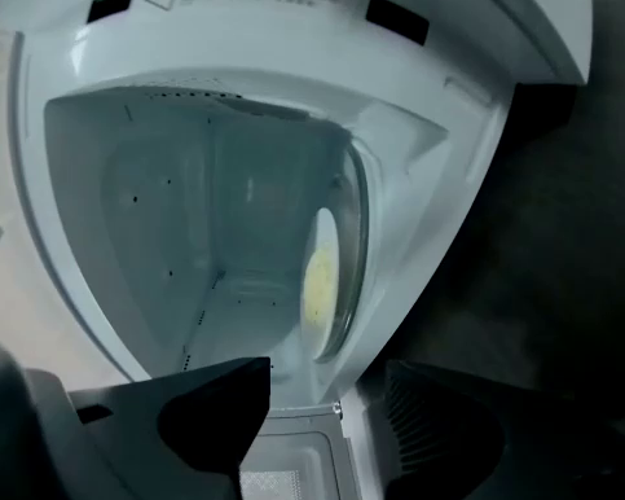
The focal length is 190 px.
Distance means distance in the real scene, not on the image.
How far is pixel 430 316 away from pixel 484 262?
0.070 meters

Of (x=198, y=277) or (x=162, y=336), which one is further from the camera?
(x=198, y=277)

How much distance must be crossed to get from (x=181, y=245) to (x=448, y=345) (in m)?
0.345

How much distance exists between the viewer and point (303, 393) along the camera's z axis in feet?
0.720

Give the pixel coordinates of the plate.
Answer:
[322, 275]

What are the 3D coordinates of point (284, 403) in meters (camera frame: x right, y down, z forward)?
(-0.039, 0.193, 0.205)

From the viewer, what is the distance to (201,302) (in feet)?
0.984

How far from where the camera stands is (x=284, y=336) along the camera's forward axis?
299 mm

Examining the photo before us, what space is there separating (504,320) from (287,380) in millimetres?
253

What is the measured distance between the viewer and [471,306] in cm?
11.4

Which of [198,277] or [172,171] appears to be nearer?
[172,171]

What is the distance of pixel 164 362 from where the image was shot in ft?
0.625

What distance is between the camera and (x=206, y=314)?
0.953ft

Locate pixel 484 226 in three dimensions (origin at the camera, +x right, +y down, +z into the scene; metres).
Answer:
(0.121, -0.020, 0.110)

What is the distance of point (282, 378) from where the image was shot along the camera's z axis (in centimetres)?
23.5

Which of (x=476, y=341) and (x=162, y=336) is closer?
(x=476, y=341)

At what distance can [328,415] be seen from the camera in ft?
0.653

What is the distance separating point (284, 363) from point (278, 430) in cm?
9.3
